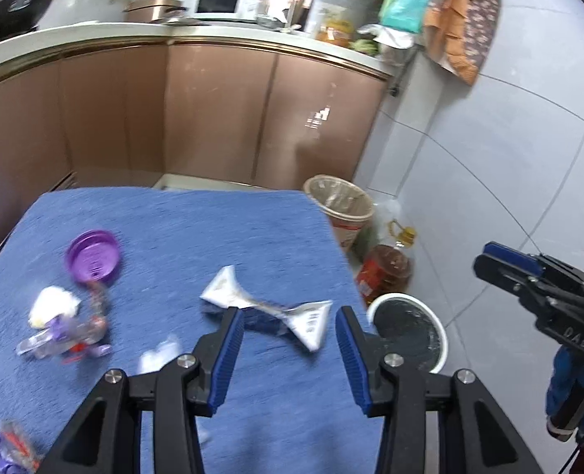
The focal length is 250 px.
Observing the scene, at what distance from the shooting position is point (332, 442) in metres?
0.18

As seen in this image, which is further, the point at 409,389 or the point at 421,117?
the point at 421,117

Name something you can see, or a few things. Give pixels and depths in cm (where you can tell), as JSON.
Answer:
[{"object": "black liner", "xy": [411, 331], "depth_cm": 64.2}, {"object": "blue-clothed table", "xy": [178, 232], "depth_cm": 33.9}, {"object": "purple lid", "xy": [93, 253], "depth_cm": 26.4}, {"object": "oil bottle", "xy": [384, 269], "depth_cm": 76.1}, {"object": "crumpled white tissue", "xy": [52, 304]}, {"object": "clear liner", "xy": [339, 212]}]

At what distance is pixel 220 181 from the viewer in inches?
46.27

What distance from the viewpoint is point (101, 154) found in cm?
57.5

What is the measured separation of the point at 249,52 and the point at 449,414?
108.8 centimetres

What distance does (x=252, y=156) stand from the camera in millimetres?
1093

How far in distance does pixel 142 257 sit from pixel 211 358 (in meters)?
0.27

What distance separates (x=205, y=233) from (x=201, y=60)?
869mm

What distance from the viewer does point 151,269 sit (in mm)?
283

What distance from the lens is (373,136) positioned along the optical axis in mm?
975

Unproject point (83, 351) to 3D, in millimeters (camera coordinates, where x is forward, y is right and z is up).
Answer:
(160, -197, -105)

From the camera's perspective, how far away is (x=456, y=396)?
0.180ft

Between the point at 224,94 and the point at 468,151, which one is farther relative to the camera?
the point at 224,94

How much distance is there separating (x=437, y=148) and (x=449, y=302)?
51.9 cm

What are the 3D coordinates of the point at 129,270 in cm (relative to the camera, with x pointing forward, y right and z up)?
(27.1, -20.5, -4.1)

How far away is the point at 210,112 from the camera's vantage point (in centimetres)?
94.7
